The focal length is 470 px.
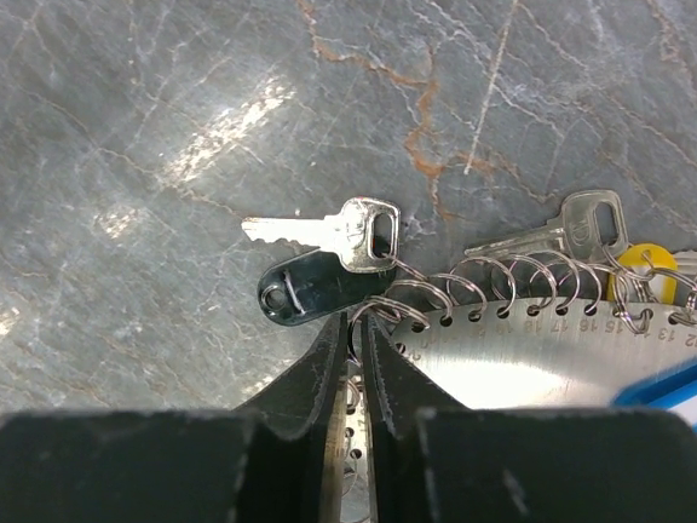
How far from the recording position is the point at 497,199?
0.155 meters

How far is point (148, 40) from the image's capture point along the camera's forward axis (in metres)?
0.151

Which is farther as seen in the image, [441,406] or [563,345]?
[563,345]

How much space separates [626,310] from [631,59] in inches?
3.20

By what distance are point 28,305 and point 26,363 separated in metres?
0.022

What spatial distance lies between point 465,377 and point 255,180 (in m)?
0.097

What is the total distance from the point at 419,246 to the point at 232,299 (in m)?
0.066

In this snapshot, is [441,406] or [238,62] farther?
[238,62]

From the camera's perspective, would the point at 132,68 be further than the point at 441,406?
Yes

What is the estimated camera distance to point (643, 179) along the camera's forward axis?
0.498ft

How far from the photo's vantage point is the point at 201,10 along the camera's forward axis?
0.148m

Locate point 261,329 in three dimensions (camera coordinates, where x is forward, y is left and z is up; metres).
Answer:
(0.166, 0.030, -0.024)

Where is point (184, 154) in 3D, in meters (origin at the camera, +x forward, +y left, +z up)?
(0.157, 0.054, 0.035)

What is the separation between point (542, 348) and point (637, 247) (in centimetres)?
4.6

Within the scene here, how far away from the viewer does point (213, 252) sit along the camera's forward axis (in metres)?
0.162

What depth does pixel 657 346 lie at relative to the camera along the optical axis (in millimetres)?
159

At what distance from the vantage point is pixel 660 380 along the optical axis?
0.161 m

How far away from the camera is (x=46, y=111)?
156 millimetres

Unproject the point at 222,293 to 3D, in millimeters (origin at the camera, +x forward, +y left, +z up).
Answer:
(165, 44, -11)

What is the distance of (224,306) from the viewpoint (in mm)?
165

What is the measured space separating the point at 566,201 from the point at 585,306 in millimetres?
36
